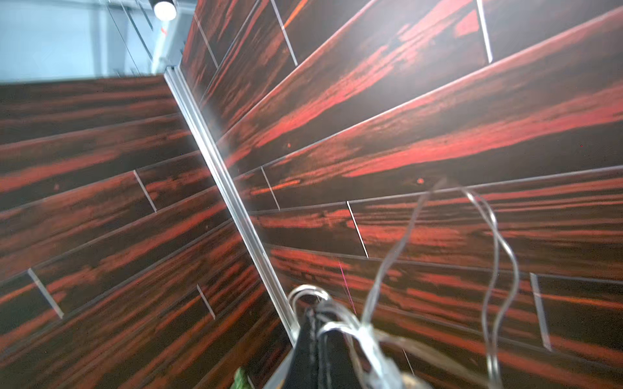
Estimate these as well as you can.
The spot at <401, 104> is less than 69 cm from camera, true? Yep.
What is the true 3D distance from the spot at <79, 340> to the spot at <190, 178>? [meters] 0.417 m.
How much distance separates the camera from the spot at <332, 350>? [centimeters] 7.0 cm.
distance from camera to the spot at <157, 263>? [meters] 0.591 m.
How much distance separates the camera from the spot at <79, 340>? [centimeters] 48.0 cm.
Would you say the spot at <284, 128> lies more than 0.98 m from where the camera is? Nope.
